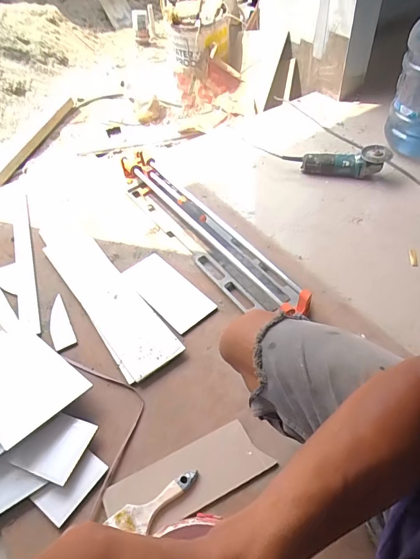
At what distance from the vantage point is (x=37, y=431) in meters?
0.688

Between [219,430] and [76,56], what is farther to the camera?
[76,56]

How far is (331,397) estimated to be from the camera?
0.437 m

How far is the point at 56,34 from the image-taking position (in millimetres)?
2273

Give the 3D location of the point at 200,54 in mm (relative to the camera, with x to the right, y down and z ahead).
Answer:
(-41, -992, 1705)

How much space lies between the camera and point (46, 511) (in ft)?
2.050

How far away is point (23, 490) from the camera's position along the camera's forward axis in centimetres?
63.8

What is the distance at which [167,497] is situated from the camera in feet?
2.024

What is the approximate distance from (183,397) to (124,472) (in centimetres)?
17.0

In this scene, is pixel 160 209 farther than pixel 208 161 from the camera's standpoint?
No

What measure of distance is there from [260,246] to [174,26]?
1.237 metres

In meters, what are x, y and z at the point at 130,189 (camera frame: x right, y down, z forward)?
(-0.242, -0.275, 1.182)

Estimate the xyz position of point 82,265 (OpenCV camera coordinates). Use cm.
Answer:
(-32.5, -3.6, 98.9)

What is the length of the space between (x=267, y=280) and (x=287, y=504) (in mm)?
709

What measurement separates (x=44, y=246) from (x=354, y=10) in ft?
3.884

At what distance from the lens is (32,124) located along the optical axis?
5.959ft

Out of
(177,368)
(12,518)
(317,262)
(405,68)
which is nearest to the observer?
(12,518)

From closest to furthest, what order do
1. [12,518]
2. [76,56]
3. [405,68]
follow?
[12,518]
[405,68]
[76,56]

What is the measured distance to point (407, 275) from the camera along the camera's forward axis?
931 mm

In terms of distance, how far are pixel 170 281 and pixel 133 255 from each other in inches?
5.81

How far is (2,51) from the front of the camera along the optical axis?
1.924m

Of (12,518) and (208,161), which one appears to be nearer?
(12,518)

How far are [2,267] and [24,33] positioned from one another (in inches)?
70.49
